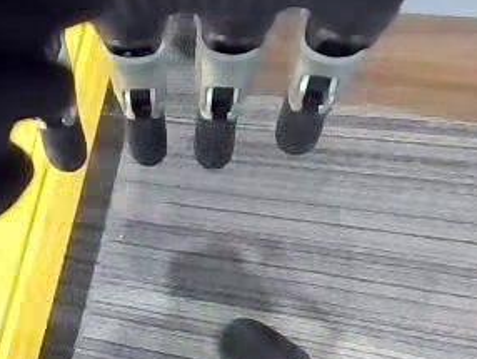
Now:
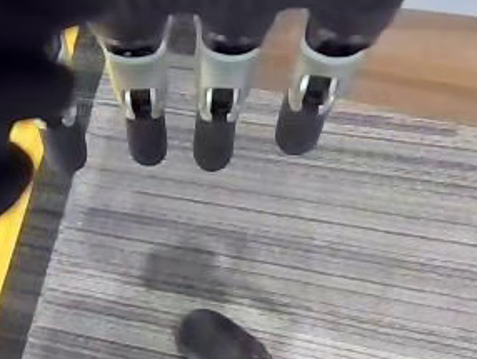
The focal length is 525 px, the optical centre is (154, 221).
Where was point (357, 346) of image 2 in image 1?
[403, 354]
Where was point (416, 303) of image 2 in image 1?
[462, 309]
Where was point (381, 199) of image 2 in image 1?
[422, 205]
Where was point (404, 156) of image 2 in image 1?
[444, 160]
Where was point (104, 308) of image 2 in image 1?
[146, 318]
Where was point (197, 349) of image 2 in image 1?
out of view
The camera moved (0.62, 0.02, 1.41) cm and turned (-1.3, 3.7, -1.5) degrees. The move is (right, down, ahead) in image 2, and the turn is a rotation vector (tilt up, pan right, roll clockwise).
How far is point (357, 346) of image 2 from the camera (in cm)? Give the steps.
In image 1: (403, 354)
Lens distortion: small
Corrected for the turn = (403, 354) rotated by (1.3, -3.7, 1.5) degrees = (358, 344)
Disparity in y = 344 - 346 = -2 px, too small to triangulate
Depth by eye ≈ 58.0 cm
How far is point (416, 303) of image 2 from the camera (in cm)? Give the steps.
In image 1: (462, 309)
Lens distortion: small
Corrected for the turn = (462, 309) rotated by (1.3, -3.7, 1.5) degrees = (415, 301)
Disparity in y = 301 - 303 = -2 px, too small to triangulate
Depth by eye ≈ 58.1 cm
